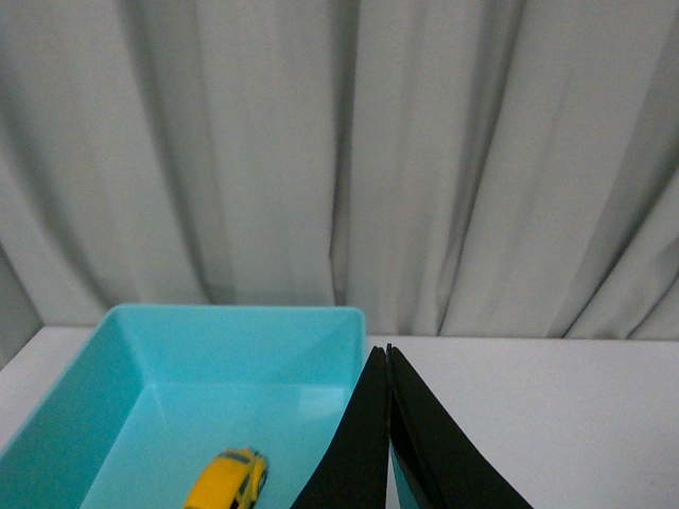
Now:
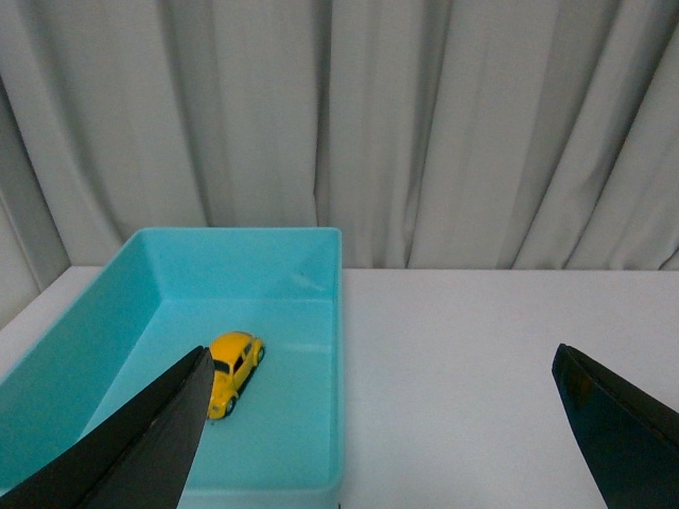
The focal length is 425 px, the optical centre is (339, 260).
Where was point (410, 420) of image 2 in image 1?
hidden
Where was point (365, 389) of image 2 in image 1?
hidden
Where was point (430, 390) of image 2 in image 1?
hidden
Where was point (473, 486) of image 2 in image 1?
out of view
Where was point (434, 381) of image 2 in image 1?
hidden
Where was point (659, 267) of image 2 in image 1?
out of view
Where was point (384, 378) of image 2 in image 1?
hidden
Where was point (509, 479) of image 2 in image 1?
out of view
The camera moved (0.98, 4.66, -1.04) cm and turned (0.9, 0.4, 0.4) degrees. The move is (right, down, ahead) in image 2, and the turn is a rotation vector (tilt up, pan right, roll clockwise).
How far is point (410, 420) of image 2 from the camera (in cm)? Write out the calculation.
Same point in image 1: hidden, so can't triangulate
Depth by eye ≈ 39.0 cm
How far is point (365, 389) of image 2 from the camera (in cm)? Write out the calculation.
Same point in image 1: hidden, so can't triangulate
Depth by eye ≈ 41.8 cm
